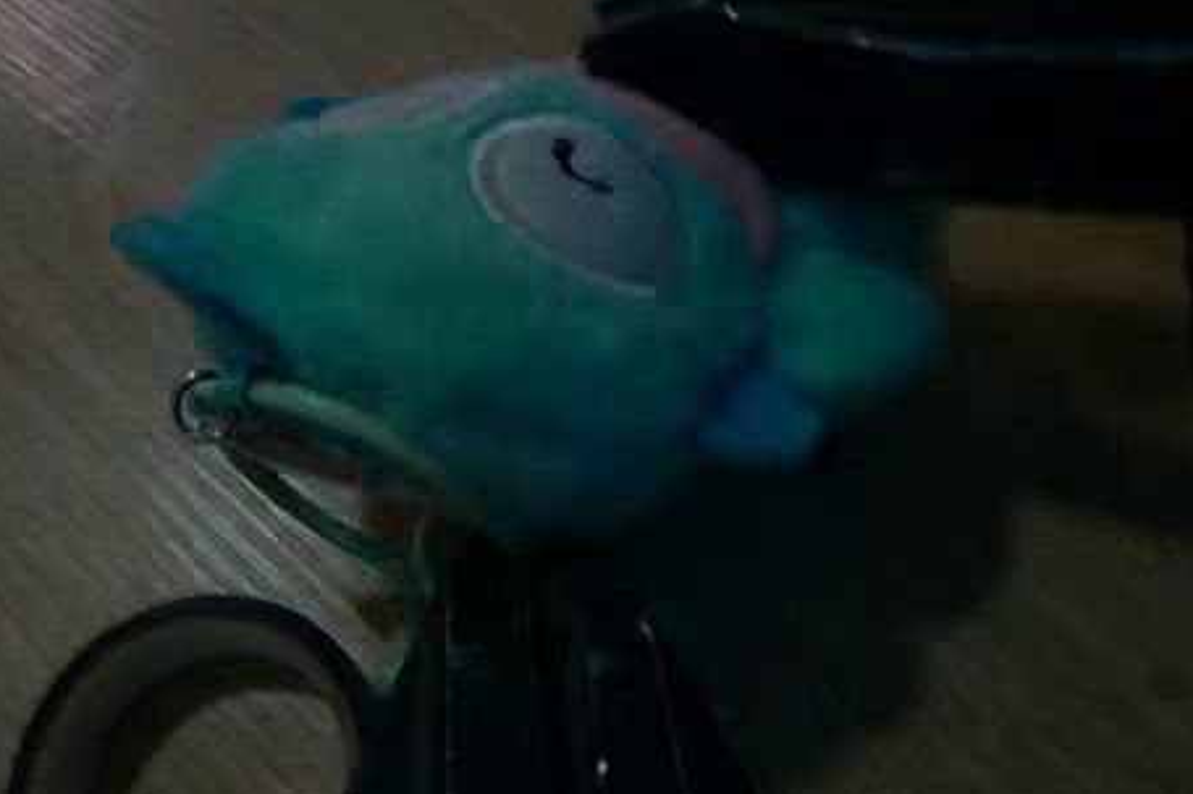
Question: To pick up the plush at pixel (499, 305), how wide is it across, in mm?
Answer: about 68 millimetres

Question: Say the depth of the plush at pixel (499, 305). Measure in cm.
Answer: about 9.6 centimetres

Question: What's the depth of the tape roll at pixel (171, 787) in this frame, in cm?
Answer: about 13.1 centimetres

